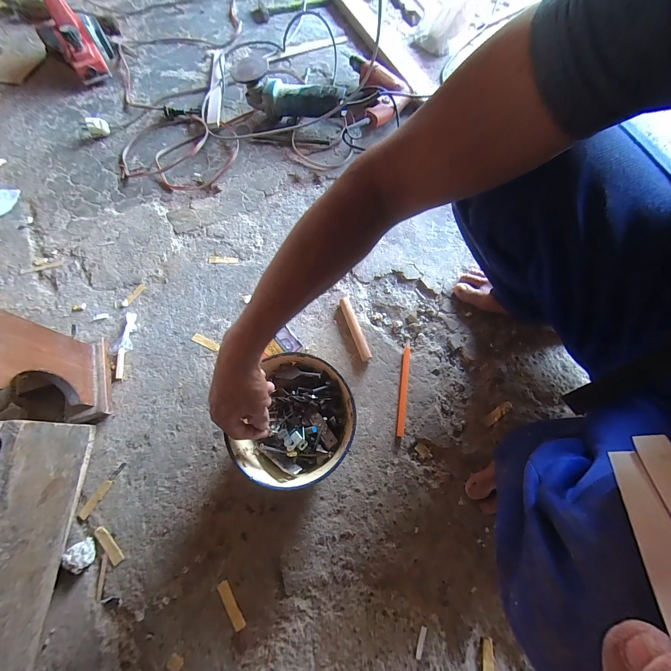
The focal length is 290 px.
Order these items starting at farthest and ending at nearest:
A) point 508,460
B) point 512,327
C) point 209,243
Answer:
point 209,243
point 512,327
point 508,460

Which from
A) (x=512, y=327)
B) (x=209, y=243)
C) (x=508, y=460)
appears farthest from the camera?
(x=209, y=243)

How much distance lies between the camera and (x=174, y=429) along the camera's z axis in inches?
19.12

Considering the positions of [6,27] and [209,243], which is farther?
[6,27]

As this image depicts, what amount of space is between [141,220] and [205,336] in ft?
1.078

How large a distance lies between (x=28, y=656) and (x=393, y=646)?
456 millimetres

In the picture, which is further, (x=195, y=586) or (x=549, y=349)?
(x=549, y=349)

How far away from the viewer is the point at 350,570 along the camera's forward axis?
41.5cm

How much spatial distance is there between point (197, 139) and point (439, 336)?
746mm

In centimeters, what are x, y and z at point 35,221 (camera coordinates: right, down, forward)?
(-67.7, -25.7, 64.9)

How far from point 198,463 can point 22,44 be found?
1379mm

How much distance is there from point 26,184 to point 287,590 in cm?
101.1

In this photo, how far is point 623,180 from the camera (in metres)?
0.239

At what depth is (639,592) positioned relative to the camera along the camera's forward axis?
5.13 inches

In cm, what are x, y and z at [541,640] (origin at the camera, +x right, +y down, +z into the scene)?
(10.9, 16.1, 15.2)

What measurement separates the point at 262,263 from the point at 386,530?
52.7 cm

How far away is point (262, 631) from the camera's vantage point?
392 millimetres

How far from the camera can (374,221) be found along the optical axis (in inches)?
10.38

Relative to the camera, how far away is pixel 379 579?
1.346 feet

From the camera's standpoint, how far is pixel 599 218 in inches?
9.96

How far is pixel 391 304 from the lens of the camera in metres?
0.577

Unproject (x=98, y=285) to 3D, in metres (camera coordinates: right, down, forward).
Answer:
(-0.482, -0.102, 0.587)

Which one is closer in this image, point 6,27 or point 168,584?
point 168,584
